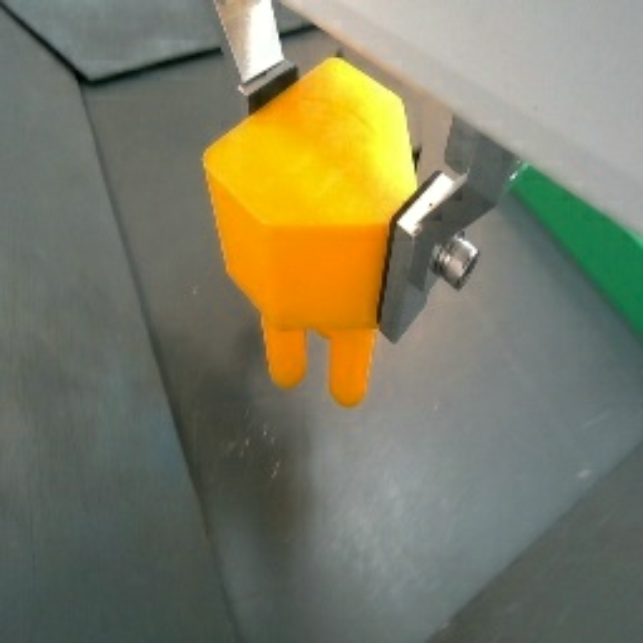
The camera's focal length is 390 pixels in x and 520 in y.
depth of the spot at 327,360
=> 302 millimeters
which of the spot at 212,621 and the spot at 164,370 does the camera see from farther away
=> the spot at 164,370
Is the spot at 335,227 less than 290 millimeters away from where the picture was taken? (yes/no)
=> yes
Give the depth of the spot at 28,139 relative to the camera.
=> 316 millimeters
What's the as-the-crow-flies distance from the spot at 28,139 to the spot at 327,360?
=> 277 millimeters
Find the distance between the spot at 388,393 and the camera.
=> 293 millimeters
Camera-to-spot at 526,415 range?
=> 292 millimeters
